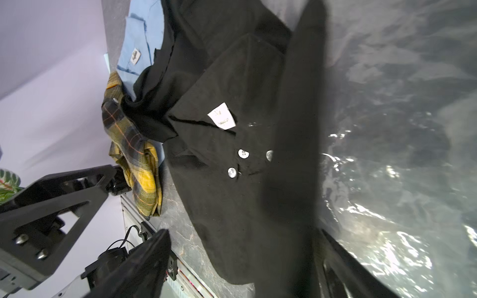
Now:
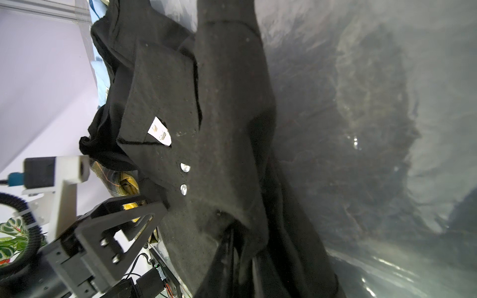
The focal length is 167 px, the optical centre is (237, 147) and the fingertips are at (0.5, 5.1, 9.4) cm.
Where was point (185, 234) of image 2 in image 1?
[223, 212]
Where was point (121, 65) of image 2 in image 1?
[182, 34]
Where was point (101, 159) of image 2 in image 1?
[139, 123]
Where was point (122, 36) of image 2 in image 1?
[196, 5]
